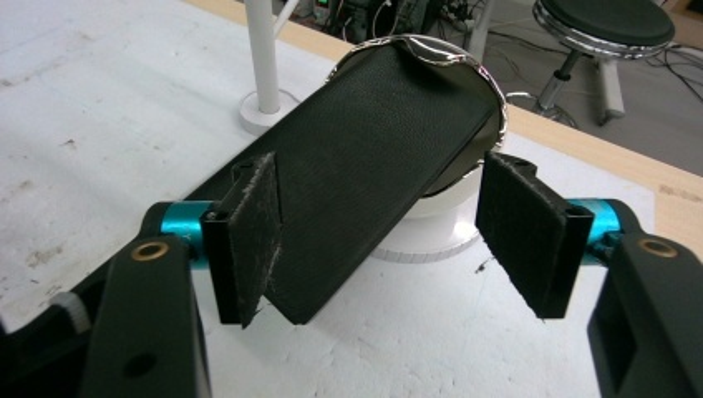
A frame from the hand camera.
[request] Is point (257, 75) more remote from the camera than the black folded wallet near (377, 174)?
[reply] yes
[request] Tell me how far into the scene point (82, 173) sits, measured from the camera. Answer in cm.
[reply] Point (82, 173) sits about 30.0 cm away.
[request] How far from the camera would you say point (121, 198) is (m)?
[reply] 0.289 m or so.
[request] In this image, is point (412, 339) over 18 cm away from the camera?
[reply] yes
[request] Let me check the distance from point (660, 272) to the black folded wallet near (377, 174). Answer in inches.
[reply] Just about 6.0 in.
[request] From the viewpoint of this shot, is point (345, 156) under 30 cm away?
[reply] yes
